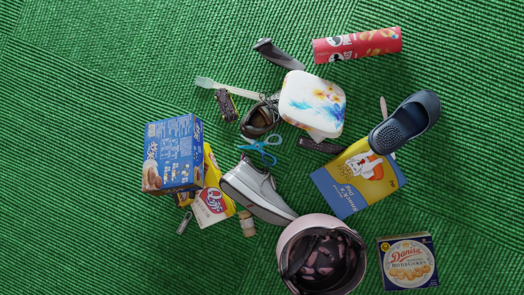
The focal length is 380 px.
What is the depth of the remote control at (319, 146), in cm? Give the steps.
Opposite edges: (297, 140), (342, 151)
True span parallel to the image plane ≈ 13.0 cm
Apparent span = sqrt((342 - 297)^2 + (151 - 140)^2) = 46 px
Depth = focal length * true span / apparent span = 380 * 13.0 / 46 = 107.4 cm
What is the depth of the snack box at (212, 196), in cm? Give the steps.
Opposite edges: (203, 142), (233, 214)
True span parallel to the image plane ≈ 22.9 cm
Apparent span = sqrt((233 - 203)^2 + (214 - 142)^2) = 78 px
Depth = focal length * true span / apparent span = 380 * 22.9 / 78 = 111.6 cm
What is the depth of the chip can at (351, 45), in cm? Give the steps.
Opposite edges: (312, 51), (401, 38)
True span parallel to the image plane ≈ 24.5 cm
Apparent span = sqrt((401 - 312)^2 + (51 - 38)^2) = 90 px
Depth = focal length * true span / apparent span = 380 * 24.5 / 90 = 103.4 cm
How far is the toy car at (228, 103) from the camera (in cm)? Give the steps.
Opposite edges: (219, 88), (233, 122)
True span parallel to the image plane ≈ 10.7 cm
Apparent span = sqrt((233 - 219)^2 + (122 - 88)^2) = 37 px
Depth = focal length * true span / apparent span = 380 * 10.7 / 37 = 109.9 cm
